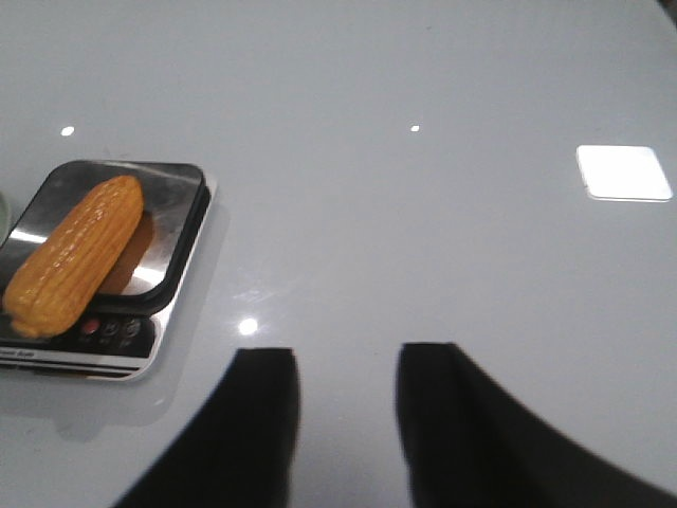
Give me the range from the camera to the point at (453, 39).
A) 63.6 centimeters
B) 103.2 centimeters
A) 63.6 centimeters
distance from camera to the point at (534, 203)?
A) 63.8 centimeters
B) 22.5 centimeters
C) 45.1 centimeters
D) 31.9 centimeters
C) 45.1 centimeters
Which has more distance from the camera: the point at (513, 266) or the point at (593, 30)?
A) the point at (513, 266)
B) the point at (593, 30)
B) the point at (593, 30)
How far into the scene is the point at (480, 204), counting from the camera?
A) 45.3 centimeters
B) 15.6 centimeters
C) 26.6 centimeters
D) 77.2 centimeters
A) 45.3 centimeters
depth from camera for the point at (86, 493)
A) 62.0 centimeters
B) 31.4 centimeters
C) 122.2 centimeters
B) 31.4 centimeters
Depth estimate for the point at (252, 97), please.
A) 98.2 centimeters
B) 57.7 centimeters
B) 57.7 centimeters
